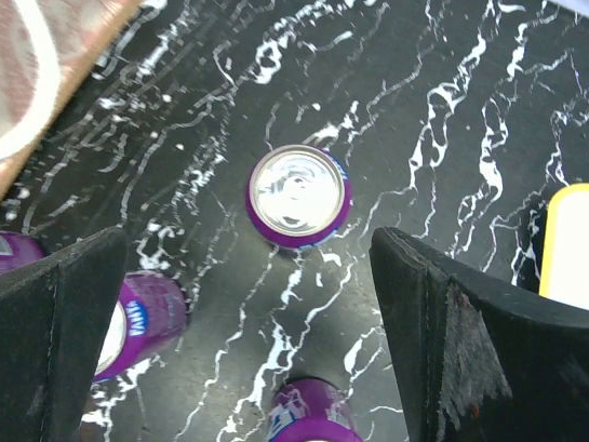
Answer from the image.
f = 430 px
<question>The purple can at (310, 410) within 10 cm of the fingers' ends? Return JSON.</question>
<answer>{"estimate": false}</answer>
